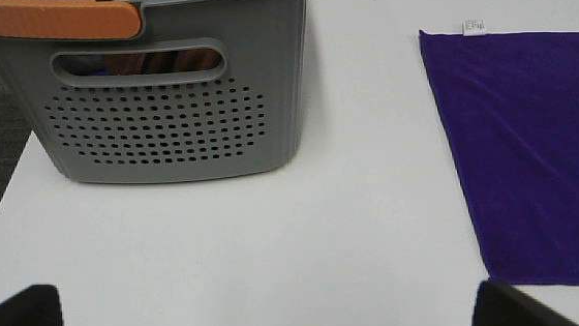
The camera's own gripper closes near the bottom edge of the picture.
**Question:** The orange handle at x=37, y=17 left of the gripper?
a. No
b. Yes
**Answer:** b

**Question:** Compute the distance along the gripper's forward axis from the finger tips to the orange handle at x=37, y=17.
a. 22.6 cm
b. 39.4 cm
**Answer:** a

